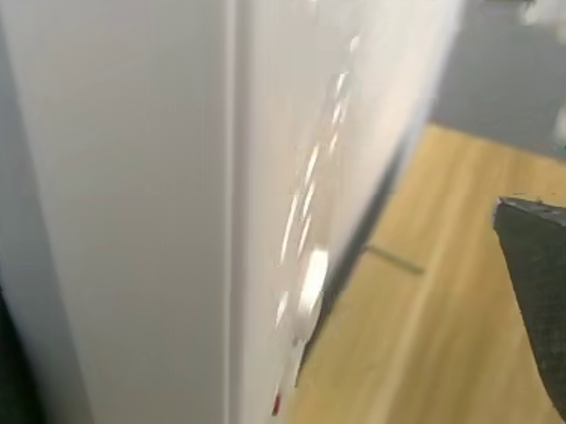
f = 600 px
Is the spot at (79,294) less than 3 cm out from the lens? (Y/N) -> N
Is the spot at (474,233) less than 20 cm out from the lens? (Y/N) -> N
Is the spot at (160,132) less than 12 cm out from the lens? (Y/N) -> Y
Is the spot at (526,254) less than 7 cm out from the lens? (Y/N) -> N
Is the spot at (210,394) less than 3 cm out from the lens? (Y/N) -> N
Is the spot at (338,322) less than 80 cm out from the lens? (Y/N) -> Y
